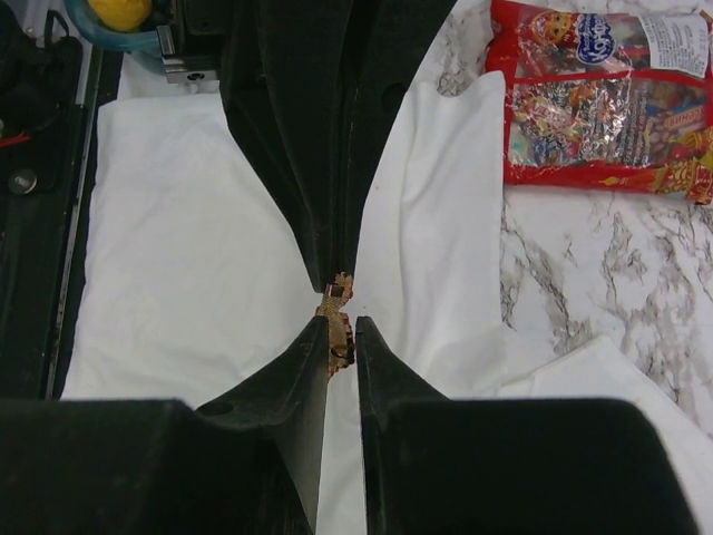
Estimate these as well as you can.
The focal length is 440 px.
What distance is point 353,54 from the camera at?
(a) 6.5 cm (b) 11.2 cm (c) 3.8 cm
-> (b) 11.2 cm
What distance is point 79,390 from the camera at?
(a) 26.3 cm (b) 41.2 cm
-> (b) 41.2 cm
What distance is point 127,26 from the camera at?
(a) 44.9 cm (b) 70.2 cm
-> (a) 44.9 cm
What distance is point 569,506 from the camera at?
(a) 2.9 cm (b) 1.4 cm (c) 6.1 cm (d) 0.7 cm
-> (a) 2.9 cm
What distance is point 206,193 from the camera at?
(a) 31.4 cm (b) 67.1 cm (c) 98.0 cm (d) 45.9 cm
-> (d) 45.9 cm
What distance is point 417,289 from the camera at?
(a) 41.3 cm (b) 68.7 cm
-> (a) 41.3 cm
